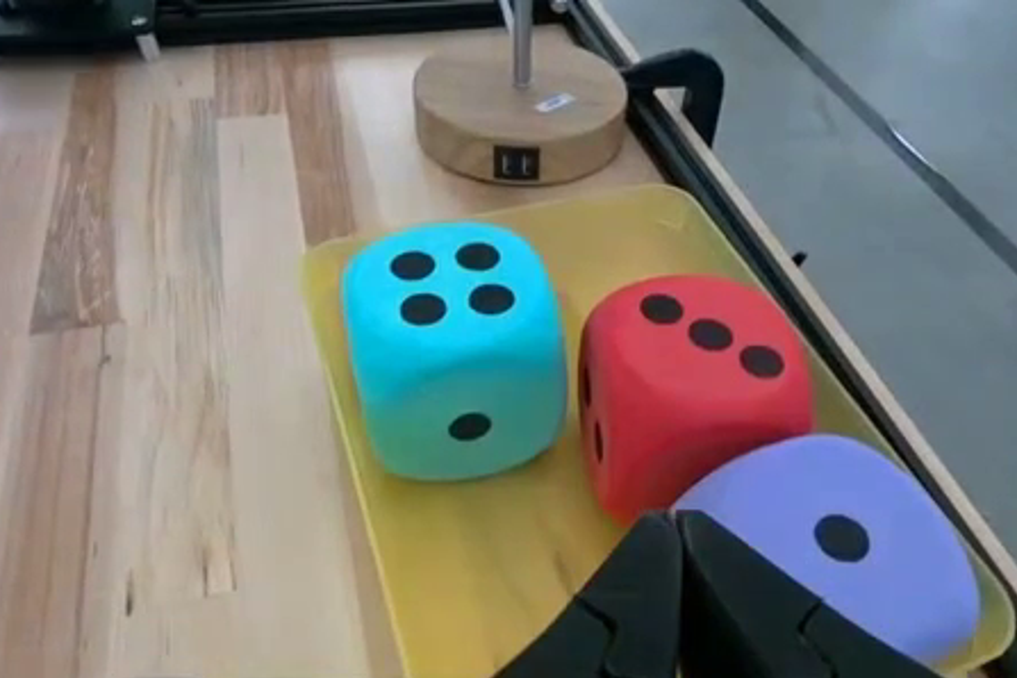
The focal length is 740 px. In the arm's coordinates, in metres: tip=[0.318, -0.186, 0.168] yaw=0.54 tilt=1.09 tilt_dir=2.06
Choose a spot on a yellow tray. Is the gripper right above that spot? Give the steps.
Yellow tray: pixel (494, 544)
Going straight down, the gripper lands: below the image
Gap right in the image ≈ -0.039 m
Gap up in the image ≈ 0.104 m
Image right, in the arm's axes = (cos(yaw), sin(yaw)) = (cos(0.54), sin(0.54)) = (0.858, 0.514)
Image up, in the arm's axes = (-sin(yaw), cos(yaw)) = (-0.514, 0.858)
Move = gap right × image right + gap up × image up = -0.039 × (0.858, 0.514) + 0.104 × (-0.514, 0.858) = (-0.087, 0.069) m
Target = tip + move = (0.318, -0.186) + (-0.087, 0.069) = (0.231, -0.117) m
Length of the move = √((-0.087)² + 0.069²) = 0.111 m
Lined up (within 0.02 m)? 0.111 ≥ 0.02, so no
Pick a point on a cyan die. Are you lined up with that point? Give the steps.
Cyan die: pixel (453, 321)
Going straight down, the gripper lands: below the image
Gap right in the image ≈ -0.058 m
Gap up in the image ≈ 0.146 m
Image right, in the arm's axes = (cos(yaw), sin(yaw)) = (cos(0.54), sin(0.54)) = (0.858, 0.514)
Image up, in the arm's axes = (-sin(yaw), cos(yaw)) = (-0.514, 0.858)
Move = gap right × image right + gap up × image up = -0.058 × (0.858, 0.514) + 0.146 × (-0.514, 0.858) = (-0.125, 0.095) m
Target = tip + move = (0.318, -0.186) + (-0.125, 0.095) = (0.193, -0.091) m
Length of the move = √((-0.125)² + 0.095²) = 0.157 m
Lined up (within 0.02 m)? 0.157 ≥ 0.02, so no
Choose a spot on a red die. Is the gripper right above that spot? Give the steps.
Red die: pixel (690, 371)
Going straight down, the gripper lands: below the image
Gap right in the image ≈ 0.029 m
Gap up in the image ≈ 0.130 m
Image right, in the arm's axes = (cos(yaw), sin(yaw)) = (cos(0.54), sin(0.54)) = (0.858, 0.514)
Image up, in the arm's axes = (-sin(yaw), cos(yaw)) = (-0.514, 0.858)
Move = gap right × image right + gap up × image up = 0.029 × (0.858, 0.514) + 0.130 × (-0.514, 0.858) = (-0.042, 0.126) m
Target = tip + move = (0.318, -0.186) + (-0.042, 0.126) = (0.276, -0.060) m
Length of the move = √((-0.042)² + 0.126²) = 0.133 m
Lined up (within 0.02 m)? 0.133 ≥ 0.02, so no
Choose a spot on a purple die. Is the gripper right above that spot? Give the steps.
Purple die: pixel (813, 499)
Going straight down, the gripper lands: below the image
Gap right in the image ≈ 0.065 m
Gap up in the image ≈ 0.078 m
Image right, in the arm's axes = (cos(yaw), sin(yaw)) = (cos(0.54), sin(0.54)) = (0.858, 0.514)
Image up, in the arm's axes = (-sin(yaw), cos(yaw)) = (-0.514, 0.858)
Move = gap right × image right + gap up × image up = 0.065 × (0.858, 0.514) + 0.078 × (-0.514, 0.858) = (0.016, 0.100) m
Target = tip + move = (0.318, -0.186) + (0.016, 0.100) = (0.334, -0.086) m
Length of the move = √(0.016² + 0.100²) = 0.101 m
Lined up (within 0.02 m)? 0.101 ≥ 0.02, so no
